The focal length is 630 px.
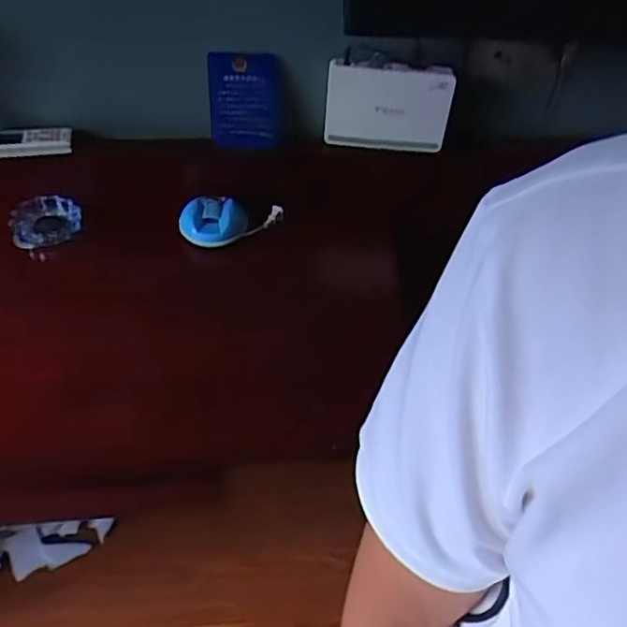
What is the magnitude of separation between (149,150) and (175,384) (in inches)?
18.19

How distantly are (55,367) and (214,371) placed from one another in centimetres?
31.8

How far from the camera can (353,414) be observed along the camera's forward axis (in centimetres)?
148.4

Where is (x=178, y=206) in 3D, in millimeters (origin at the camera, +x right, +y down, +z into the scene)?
(-248, -196, 1152)

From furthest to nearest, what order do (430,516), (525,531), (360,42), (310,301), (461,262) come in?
(310,301) > (360,42) > (430,516) > (461,262) > (525,531)

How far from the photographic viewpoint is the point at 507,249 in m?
0.252

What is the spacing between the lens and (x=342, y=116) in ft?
3.438

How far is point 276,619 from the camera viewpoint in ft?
4.730

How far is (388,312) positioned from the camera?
142.1cm

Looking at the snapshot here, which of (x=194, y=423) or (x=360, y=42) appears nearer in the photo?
(x=360, y=42)

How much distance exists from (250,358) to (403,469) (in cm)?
99.8

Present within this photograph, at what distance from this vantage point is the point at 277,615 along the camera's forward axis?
4.752 ft

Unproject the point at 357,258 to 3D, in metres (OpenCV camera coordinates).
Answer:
(0.092, -0.113, 1.300)

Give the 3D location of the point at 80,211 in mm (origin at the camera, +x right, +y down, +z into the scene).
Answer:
(-408, -180, 1104)

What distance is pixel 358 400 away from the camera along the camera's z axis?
1.477 metres

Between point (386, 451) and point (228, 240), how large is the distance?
2.593 feet

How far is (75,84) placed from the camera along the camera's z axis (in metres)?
1.052

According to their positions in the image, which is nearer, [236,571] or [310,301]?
[310,301]

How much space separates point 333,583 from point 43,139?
1171 millimetres

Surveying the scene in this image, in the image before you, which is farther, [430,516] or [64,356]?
[64,356]

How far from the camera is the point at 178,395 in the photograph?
4.210ft

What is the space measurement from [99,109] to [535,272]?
3.540ft

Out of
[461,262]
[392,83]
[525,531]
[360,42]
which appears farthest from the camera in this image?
[392,83]
